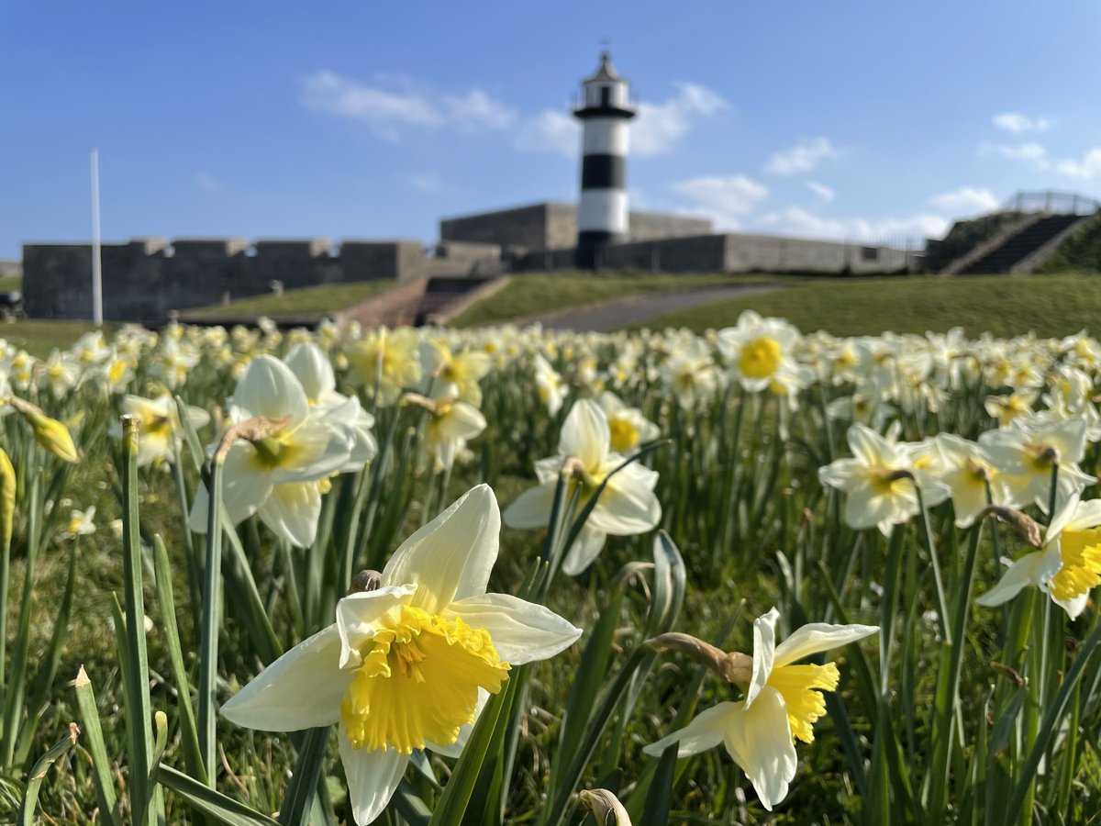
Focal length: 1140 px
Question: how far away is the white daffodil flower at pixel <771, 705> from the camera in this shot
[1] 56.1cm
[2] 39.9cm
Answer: [2] 39.9cm

